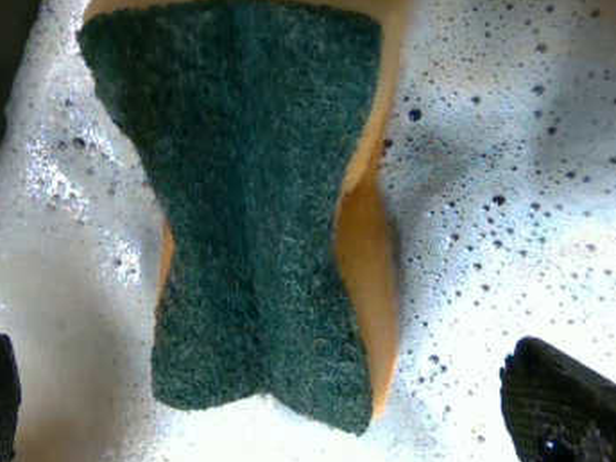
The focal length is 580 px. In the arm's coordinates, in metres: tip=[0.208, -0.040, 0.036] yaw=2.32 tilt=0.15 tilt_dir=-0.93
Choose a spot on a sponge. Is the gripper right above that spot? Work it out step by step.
Sponge: pixel (256, 197)
Where the gripper would land: (266, 306)
Error right in the image ≈ -0.001 m
Error up in the image ≈ 0.022 m
Image right, in the arm's axes = (cos(yaw), sin(yaw)) = (cos(2.32), sin(2.32)) = (-0.681, 0.732)
Image up, in the arm's axes = (-sin(yaw), cos(yaw)) = (-0.732, -0.681)
Move = error right · image right + error up · image up = -0.001 · (-0.681, 0.732) + 0.022 · (-0.732, -0.681) = (-0.015, -0.016) m
Target = tip + move = (0.208, -0.040) + (-0.015, -0.016) = (0.193, -0.056) m
Length of the move = √((-0.015)² + (-0.016)²) = 0.022 m
Lined up (within 0.02 m)? 0.022 ≥ 0.02, so no
